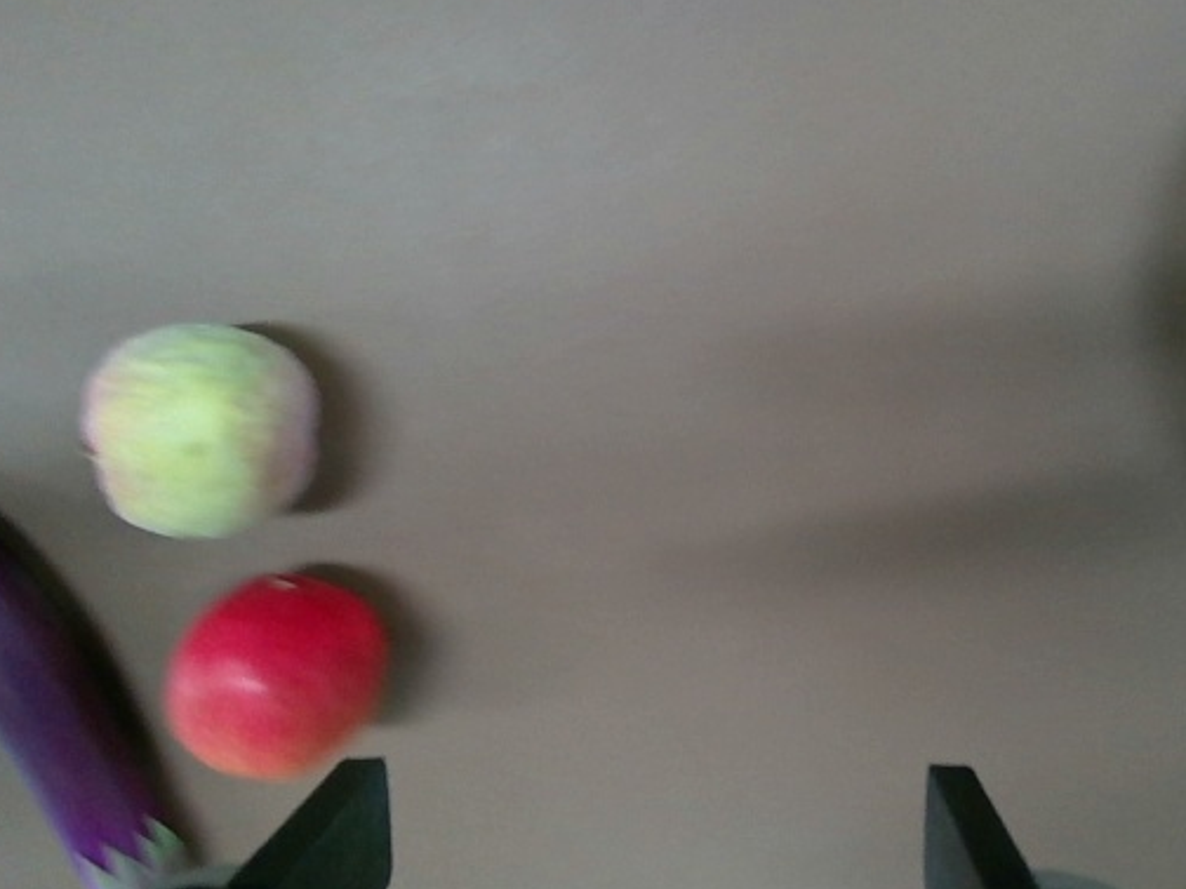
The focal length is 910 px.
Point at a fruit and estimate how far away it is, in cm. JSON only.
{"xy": [198, 415], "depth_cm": 30.6}
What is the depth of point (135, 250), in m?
0.36
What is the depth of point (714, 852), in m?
0.41
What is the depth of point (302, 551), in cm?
38.6
